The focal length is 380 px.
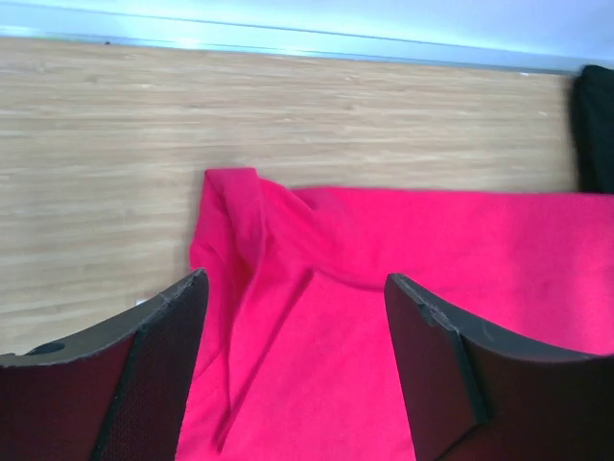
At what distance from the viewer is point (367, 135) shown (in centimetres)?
38.6

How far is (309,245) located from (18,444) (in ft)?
0.96

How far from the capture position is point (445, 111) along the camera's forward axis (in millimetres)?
425

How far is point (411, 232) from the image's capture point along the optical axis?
0.39 meters

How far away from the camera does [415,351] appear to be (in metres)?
0.11

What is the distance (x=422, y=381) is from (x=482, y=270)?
34.6 centimetres

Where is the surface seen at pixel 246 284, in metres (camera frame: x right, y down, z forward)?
(-0.050, 0.042, 0.304)

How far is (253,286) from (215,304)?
34 mm

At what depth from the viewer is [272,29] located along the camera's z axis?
0.36 metres

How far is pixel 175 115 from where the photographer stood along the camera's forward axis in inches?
12.71

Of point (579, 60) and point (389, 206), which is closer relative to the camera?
point (389, 206)

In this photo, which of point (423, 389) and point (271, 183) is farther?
point (271, 183)

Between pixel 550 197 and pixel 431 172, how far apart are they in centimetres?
17.2

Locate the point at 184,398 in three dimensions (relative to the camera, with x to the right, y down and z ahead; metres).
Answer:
(-0.039, 0.052, 0.118)

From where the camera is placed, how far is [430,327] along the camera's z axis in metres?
0.10

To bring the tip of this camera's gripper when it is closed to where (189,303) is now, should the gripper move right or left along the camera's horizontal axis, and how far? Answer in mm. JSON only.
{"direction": "left", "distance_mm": 35}

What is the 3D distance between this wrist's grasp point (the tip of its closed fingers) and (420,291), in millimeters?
50

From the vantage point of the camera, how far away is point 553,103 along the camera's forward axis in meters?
0.49

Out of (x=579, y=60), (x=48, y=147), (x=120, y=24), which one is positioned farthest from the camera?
(x=579, y=60)

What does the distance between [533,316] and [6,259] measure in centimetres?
51.2

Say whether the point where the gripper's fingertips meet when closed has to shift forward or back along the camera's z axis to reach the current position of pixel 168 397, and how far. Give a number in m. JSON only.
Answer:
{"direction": "back", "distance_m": 0.046}

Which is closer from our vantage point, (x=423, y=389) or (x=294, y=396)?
(x=423, y=389)

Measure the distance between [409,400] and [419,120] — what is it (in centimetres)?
35.3

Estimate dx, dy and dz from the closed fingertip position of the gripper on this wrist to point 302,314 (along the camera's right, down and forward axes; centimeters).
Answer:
(-0.1, 5.4, 18.5)

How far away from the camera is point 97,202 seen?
295 mm

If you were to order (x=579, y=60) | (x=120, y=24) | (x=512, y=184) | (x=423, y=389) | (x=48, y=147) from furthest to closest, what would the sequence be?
(x=579, y=60) > (x=512, y=184) > (x=120, y=24) > (x=48, y=147) > (x=423, y=389)

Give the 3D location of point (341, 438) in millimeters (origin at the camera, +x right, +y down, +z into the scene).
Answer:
(30, 183, 333)
